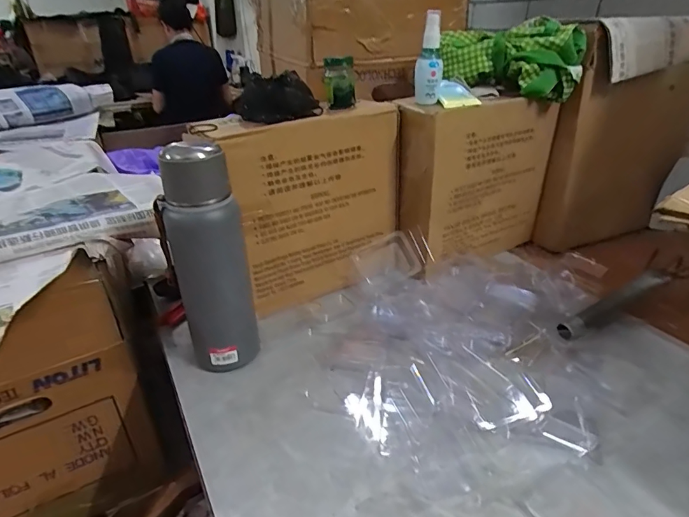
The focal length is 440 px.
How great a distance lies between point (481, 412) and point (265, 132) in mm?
418

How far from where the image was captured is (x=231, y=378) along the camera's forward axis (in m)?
0.554

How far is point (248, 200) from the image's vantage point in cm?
57.4

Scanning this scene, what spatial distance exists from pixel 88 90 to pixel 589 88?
1.437 metres

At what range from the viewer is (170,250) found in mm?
520

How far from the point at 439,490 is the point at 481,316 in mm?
255

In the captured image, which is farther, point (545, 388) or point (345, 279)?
point (345, 279)

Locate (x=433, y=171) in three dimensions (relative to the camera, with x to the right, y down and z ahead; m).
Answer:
(0.131, -0.127, 0.642)

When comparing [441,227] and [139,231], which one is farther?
[441,227]

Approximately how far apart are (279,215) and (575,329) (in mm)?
431

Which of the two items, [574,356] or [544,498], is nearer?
[544,498]

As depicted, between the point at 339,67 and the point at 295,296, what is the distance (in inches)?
13.41

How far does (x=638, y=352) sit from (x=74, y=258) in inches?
28.64

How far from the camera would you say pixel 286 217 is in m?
0.619

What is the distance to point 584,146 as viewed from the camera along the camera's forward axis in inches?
29.52

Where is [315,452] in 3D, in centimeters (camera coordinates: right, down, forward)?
(-3.0, 20.0, 45.1)

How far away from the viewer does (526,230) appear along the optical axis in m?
0.841

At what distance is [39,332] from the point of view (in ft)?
1.927

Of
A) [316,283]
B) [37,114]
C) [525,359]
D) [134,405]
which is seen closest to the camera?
[525,359]

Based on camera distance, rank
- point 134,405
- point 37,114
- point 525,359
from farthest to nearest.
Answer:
1. point 37,114
2. point 134,405
3. point 525,359

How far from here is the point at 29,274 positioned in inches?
20.02

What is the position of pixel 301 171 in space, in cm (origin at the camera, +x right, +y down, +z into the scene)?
(-5.9, -12.0, 60.5)

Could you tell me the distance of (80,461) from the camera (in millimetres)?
685
